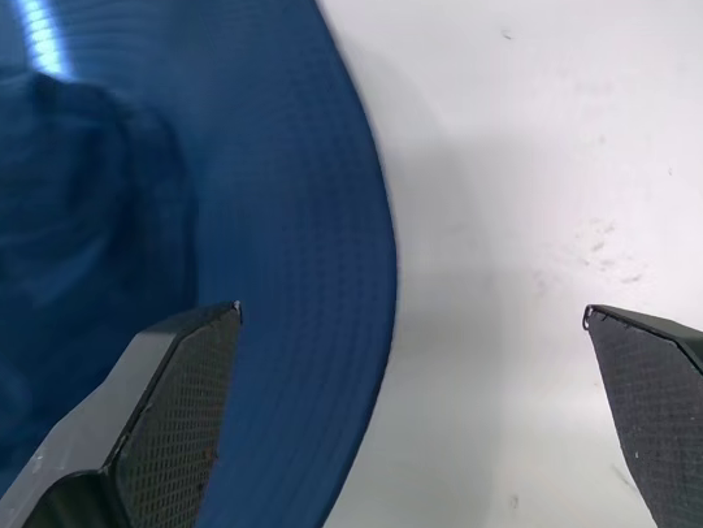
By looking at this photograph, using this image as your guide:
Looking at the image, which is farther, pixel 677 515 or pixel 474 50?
pixel 474 50

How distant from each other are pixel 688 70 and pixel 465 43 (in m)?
0.069

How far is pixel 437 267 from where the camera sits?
0.557 ft

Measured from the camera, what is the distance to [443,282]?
16.9 cm

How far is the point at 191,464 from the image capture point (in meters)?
0.076

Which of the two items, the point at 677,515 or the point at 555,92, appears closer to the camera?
the point at 677,515

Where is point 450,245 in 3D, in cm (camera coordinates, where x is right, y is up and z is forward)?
(3.3, 0.6, 17.0)

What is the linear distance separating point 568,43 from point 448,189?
59 millimetres

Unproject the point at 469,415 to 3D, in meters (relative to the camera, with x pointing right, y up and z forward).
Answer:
(0.038, -0.049, 0.162)

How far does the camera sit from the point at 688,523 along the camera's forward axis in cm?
7.0

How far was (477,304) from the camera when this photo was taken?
0.165m

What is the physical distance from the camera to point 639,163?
5.92 inches

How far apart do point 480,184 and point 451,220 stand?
1.5 centimetres

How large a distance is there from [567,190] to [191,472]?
13.4 cm

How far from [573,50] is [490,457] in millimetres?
132

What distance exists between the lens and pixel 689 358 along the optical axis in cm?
7.1

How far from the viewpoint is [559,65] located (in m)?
0.164

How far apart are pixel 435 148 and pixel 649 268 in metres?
0.076

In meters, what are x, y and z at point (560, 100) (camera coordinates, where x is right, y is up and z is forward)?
(0.067, 0.052, 0.162)

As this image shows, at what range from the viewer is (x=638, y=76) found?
154 mm
